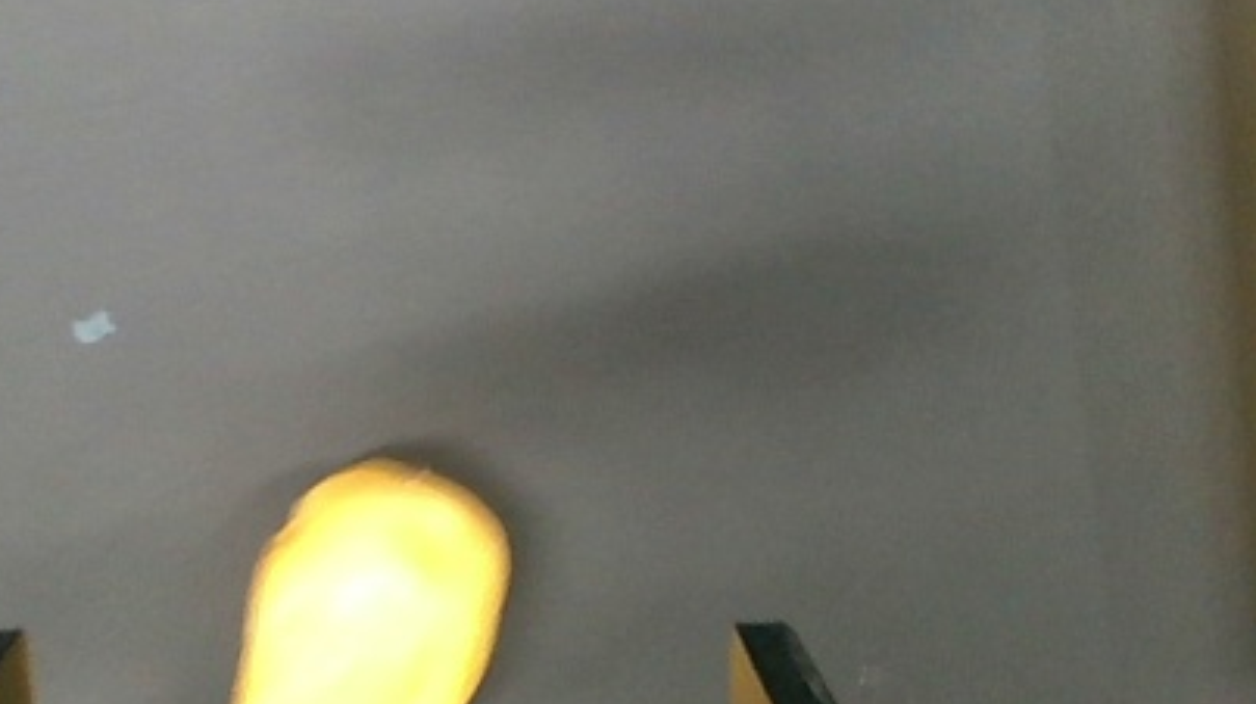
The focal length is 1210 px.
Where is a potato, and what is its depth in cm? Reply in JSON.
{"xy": [366, 646], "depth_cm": 28.7}
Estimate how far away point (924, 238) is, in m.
0.310
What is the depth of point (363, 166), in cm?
29.9
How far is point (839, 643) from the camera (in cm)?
34.2
